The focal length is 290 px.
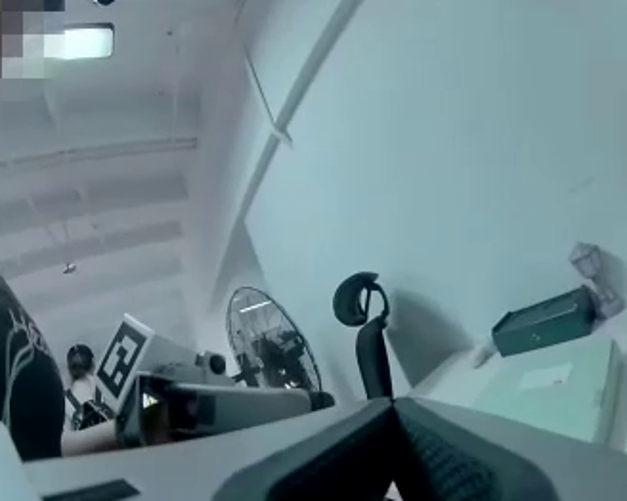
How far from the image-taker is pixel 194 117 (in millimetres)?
2857

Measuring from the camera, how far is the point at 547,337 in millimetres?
489

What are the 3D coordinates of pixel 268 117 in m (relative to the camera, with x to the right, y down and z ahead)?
(-0.271, -0.723, 1.553)

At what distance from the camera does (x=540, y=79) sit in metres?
0.490

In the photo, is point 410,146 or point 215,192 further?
point 215,192

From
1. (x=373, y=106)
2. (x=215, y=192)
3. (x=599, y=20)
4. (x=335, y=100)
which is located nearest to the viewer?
(x=599, y=20)

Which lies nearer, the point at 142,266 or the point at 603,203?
the point at 603,203

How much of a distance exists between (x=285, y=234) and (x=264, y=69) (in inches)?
38.28

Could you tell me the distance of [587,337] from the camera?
40.3cm

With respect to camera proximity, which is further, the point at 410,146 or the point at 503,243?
the point at 410,146

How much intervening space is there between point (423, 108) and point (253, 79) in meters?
1.243

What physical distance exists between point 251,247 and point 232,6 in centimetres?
196.3

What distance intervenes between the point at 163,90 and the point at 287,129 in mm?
1817

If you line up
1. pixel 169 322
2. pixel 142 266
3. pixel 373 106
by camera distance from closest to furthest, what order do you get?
1. pixel 373 106
2. pixel 142 266
3. pixel 169 322

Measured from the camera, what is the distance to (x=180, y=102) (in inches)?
104.37

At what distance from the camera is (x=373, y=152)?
1033 millimetres

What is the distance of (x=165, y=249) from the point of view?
467.0cm

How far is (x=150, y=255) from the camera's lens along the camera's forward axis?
458.7 cm

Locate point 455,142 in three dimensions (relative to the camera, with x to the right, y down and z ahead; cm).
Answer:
(40.1, -32.3, 73.6)

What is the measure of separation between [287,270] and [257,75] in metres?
1.215

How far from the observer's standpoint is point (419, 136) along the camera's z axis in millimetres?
845

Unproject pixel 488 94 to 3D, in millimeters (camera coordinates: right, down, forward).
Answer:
(446, -432, 618)

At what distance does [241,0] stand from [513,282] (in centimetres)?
238.0
